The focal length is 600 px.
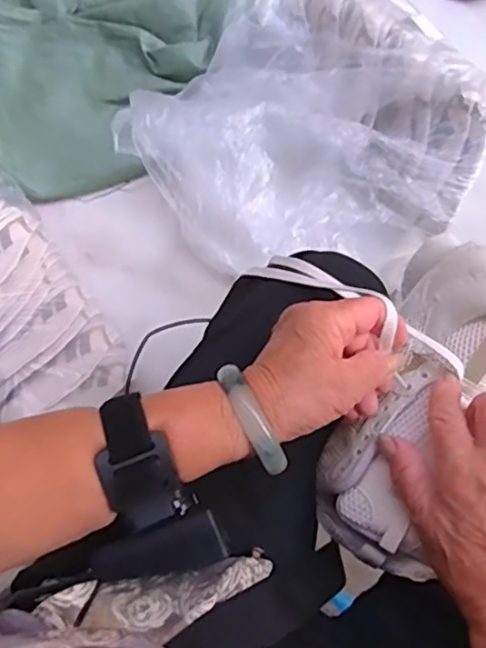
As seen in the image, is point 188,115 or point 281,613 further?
point 188,115

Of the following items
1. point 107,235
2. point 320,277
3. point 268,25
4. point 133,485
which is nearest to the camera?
point 133,485

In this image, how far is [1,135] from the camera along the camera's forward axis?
3.070 ft

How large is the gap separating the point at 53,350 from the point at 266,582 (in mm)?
456

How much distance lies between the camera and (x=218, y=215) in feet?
2.345

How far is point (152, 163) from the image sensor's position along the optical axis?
72.9 cm

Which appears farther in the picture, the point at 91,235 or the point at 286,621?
the point at 91,235

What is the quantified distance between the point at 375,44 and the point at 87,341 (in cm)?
52.8

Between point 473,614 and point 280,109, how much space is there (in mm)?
575

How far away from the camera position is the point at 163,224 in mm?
897

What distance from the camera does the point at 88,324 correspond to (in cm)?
76.6

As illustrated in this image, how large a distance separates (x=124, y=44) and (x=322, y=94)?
1.193ft

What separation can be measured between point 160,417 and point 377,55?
625mm

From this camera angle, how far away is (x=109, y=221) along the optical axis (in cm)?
91.1

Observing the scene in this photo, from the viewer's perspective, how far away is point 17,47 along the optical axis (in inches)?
38.79

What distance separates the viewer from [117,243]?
35.66 inches

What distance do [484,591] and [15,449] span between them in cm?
24.7

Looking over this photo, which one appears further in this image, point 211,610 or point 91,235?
point 91,235

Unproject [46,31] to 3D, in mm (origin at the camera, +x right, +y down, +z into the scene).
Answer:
(-313, -470, 986)

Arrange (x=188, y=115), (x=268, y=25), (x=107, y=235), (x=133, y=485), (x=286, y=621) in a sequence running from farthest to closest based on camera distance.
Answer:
(x=107, y=235)
(x=268, y=25)
(x=188, y=115)
(x=286, y=621)
(x=133, y=485)

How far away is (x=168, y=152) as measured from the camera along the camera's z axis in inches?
28.06

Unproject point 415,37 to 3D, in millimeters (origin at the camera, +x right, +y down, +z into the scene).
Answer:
(222, -368, 751)

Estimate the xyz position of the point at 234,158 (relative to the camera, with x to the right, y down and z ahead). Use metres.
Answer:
(-0.009, -0.192, 0.695)
